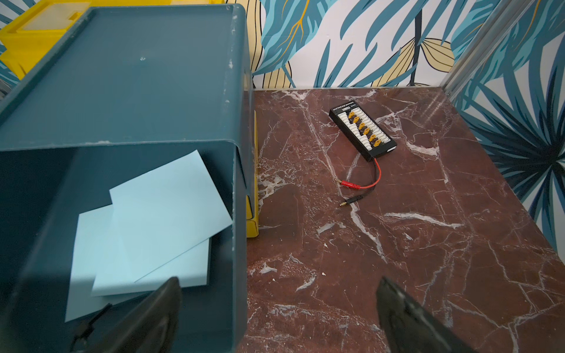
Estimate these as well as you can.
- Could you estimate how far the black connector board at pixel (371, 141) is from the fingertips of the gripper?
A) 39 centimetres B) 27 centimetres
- A) 39 centimetres
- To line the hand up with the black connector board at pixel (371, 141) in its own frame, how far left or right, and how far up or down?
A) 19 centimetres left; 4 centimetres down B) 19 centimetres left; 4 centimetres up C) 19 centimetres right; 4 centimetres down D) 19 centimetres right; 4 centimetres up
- C) 19 centimetres right; 4 centimetres down
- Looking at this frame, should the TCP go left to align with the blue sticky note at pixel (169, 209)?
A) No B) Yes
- B) Yes
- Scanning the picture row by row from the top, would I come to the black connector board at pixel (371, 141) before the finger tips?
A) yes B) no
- A) yes
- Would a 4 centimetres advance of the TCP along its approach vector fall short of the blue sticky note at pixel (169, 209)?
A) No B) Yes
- B) Yes
